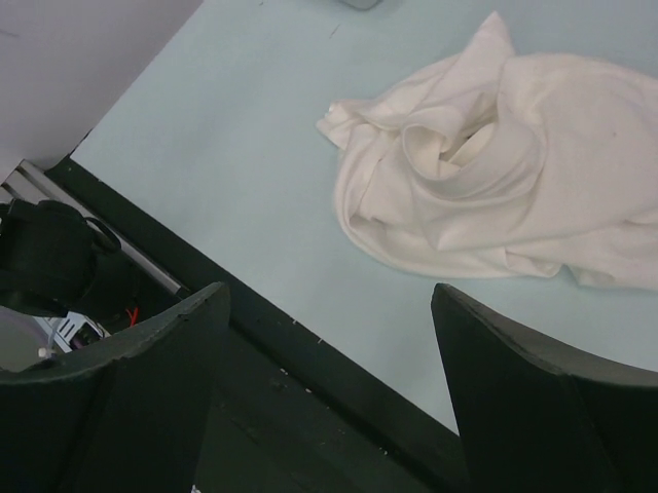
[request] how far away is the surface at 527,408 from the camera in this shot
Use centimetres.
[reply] I'd estimate 7.8 centimetres.
